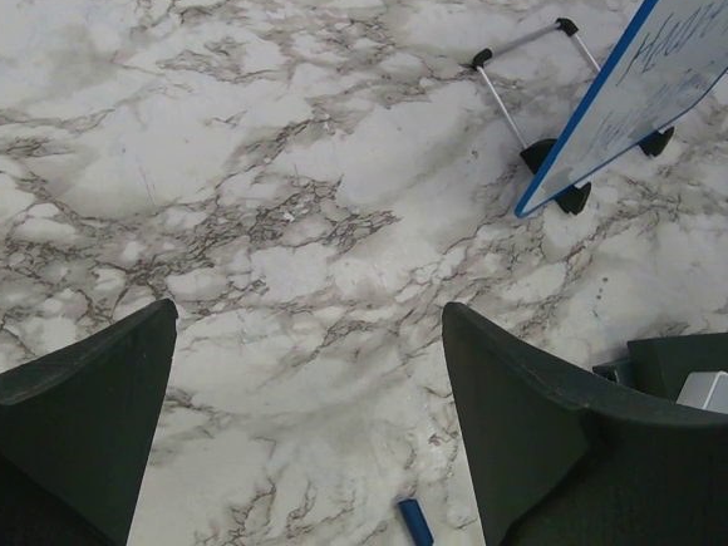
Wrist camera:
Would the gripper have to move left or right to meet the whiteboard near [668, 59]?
Right!
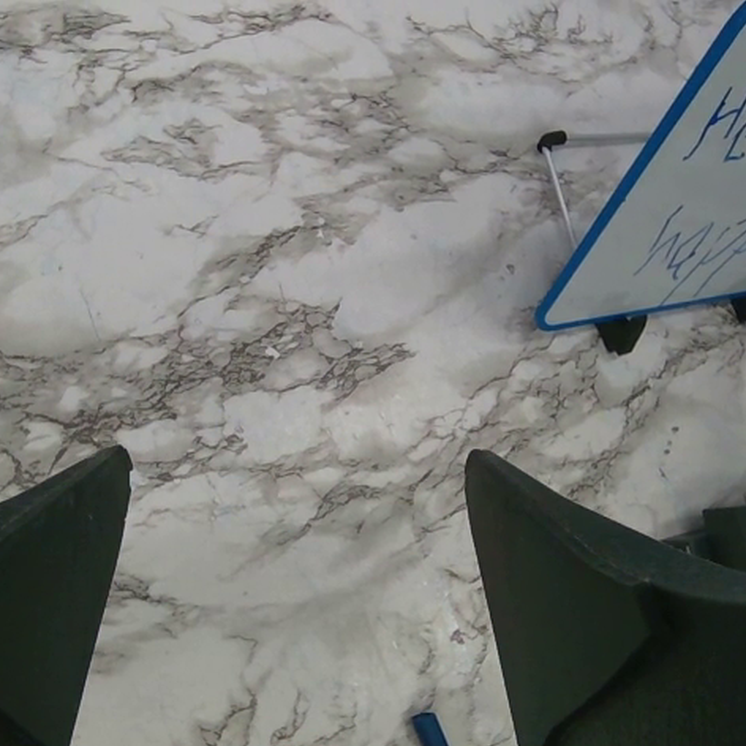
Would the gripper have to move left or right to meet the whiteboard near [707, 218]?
Right!
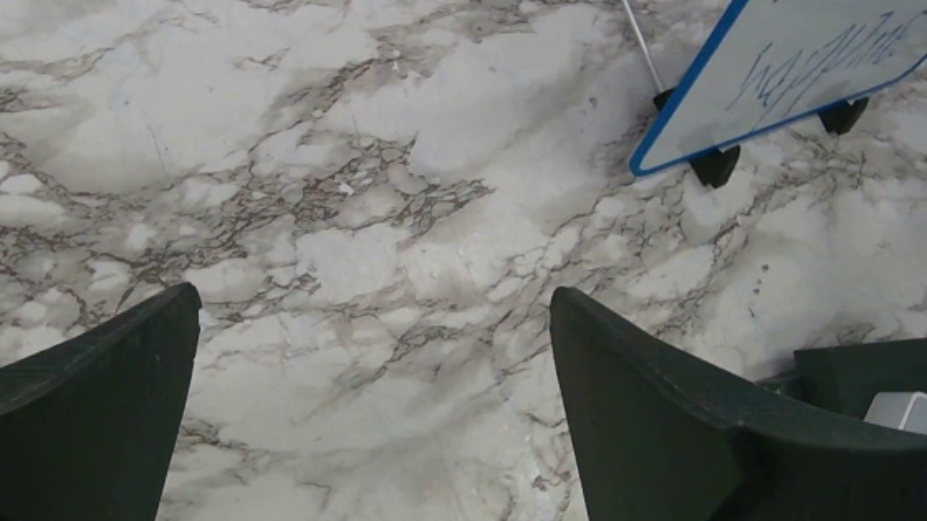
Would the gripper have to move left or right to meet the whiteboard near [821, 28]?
Right!
